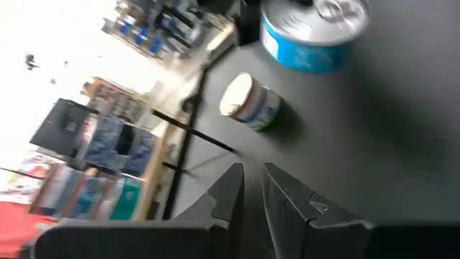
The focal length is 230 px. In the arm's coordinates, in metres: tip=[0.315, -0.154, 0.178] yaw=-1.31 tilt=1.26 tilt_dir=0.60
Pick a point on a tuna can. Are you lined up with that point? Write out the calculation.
Tuna can: pixel (309, 32)
Spot straight below the gripper: (401, 257)
Gap right in the image ≈ 0.046 m, after correcting for the viewing angle (in raw pixels, the point is left of the landing spot)
Gap up in the image ≈ 0.125 m
Image right, in the arm's axes = (cos(yaw), sin(yaw)) = (cos(-1.31), sin(-1.31)) = (0.258, -0.966)
Image up, in the arm's axes = (-sin(yaw), cos(yaw)) = (0.966, 0.258)
Move = gap right × image right + gap up × image up = 0.046 × (0.258, -0.966) + 0.125 × (0.966, 0.258) = (0.133, -0.012) m
New position = tip + move = (0.315, -0.154) + (0.133, -0.012) = (0.448, -0.166) m
Distance to move = √(0.133² + (-0.012)²) = 0.134 m
Lined up (within 0.02 m)? 0.134 ≥ 0.02, so no
